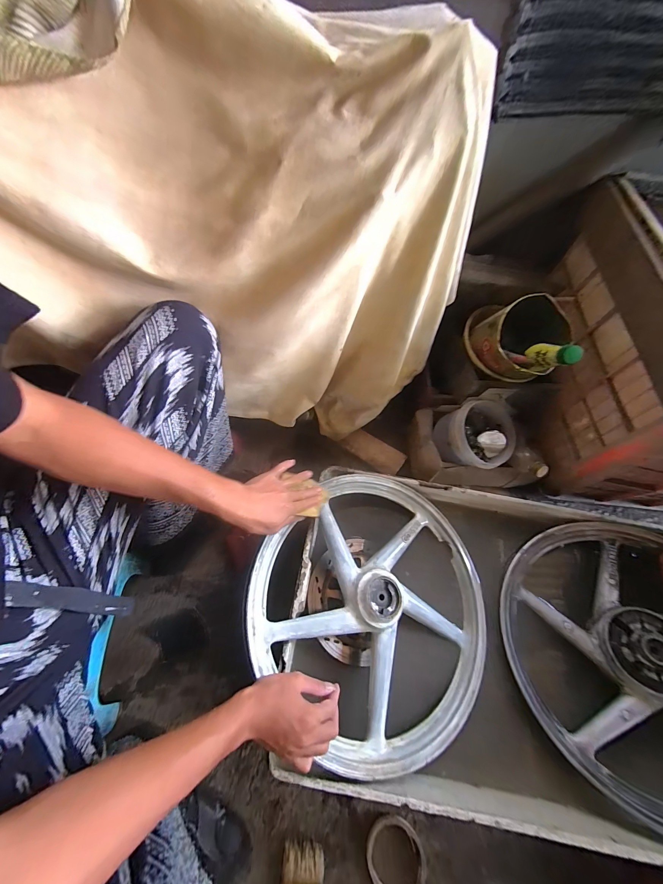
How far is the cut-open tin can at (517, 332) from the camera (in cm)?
63.4
